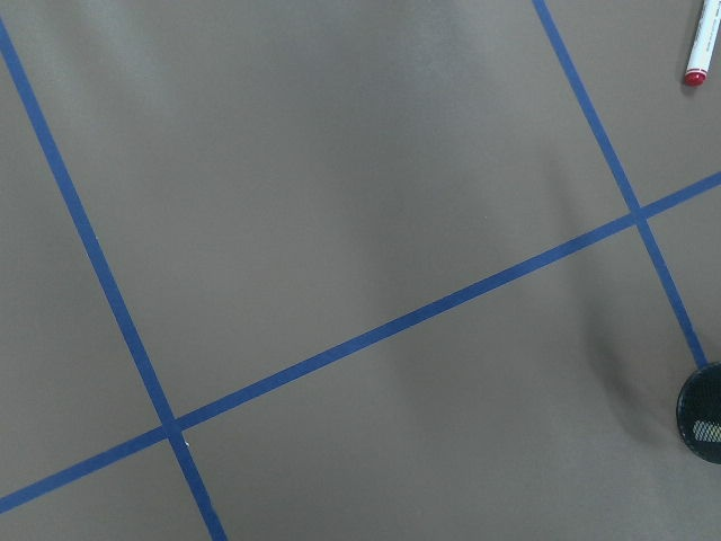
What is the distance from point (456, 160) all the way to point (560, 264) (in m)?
0.118

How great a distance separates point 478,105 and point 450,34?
0.061 m

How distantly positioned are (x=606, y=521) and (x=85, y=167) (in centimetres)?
48.6

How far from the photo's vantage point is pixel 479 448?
0.406 meters

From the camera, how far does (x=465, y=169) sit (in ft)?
1.363

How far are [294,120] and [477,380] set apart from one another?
0.247 m

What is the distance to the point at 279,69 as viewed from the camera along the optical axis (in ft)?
1.328

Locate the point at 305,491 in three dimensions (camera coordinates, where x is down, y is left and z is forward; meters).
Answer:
(0.164, 0.041, 0.392)

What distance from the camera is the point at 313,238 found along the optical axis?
15.80 inches

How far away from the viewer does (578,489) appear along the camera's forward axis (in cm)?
41.2

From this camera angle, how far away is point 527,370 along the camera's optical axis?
1.355 ft

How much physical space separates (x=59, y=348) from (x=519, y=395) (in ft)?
1.143

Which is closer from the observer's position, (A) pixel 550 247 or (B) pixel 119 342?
(B) pixel 119 342

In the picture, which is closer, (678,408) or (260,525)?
(260,525)

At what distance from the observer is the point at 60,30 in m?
0.390

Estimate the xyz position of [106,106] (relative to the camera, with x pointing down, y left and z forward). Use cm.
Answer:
(-12.4, 19.0, 39.0)

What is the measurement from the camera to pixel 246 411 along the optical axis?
0.391m

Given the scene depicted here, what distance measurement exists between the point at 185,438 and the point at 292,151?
0.230 metres

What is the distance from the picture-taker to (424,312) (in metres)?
0.407

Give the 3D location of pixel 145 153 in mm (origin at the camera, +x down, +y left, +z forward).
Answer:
(-89, 161, 392)

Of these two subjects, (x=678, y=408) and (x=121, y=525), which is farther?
(x=678, y=408)
